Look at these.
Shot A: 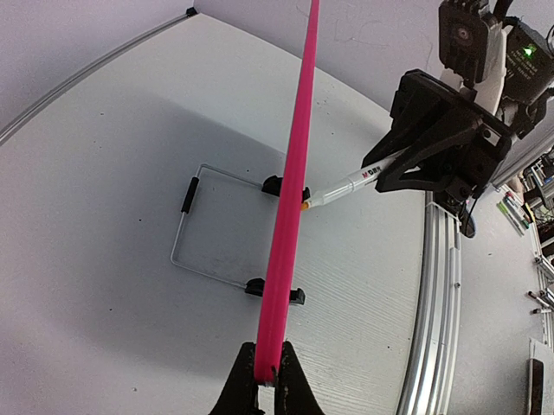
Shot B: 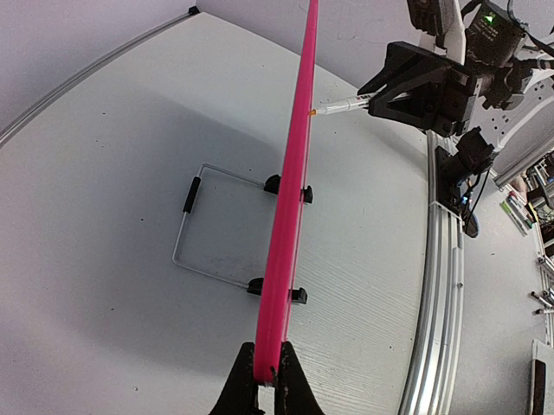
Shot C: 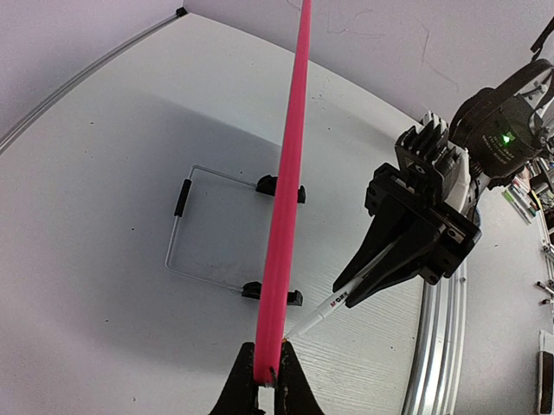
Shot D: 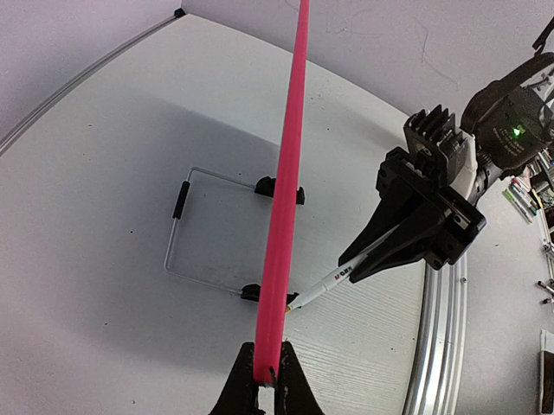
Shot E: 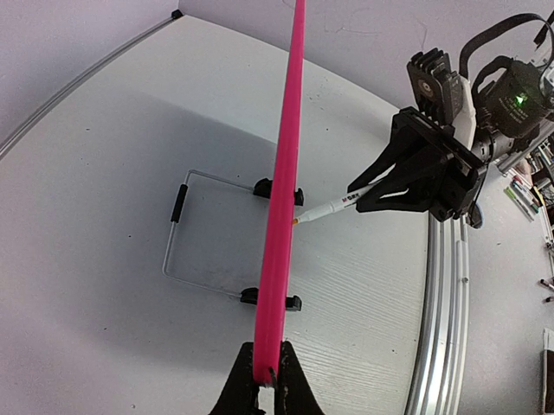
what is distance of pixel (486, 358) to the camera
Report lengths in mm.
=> 371
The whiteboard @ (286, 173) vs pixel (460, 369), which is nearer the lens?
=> whiteboard @ (286, 173)
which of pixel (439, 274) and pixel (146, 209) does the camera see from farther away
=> pixel (439, 274)
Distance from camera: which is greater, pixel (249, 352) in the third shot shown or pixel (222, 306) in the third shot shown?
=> pixel (222, 306) in the third shot shown
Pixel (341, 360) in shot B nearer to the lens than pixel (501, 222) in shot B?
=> Yes.
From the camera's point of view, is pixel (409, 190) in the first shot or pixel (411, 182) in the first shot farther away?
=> pixel (409, 190) in the first shot
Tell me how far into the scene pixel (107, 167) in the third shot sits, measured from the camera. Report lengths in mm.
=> 381
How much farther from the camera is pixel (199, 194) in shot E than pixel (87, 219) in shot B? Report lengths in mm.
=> 78
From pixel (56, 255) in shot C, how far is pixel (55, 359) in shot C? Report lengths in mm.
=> 129
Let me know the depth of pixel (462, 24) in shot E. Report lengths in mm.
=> 487
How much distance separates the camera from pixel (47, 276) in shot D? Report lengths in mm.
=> 282
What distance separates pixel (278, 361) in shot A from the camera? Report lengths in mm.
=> 69
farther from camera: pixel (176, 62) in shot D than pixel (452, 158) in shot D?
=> Yes.
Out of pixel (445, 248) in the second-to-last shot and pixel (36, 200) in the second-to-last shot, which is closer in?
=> pixel (445, 248) in the second-to-last shot
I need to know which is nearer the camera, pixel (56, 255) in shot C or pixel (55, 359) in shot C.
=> pixel (55, 359) in shot C
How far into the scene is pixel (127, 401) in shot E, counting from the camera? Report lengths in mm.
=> 245
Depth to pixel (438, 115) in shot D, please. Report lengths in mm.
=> 149
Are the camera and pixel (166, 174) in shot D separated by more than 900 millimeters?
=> No.
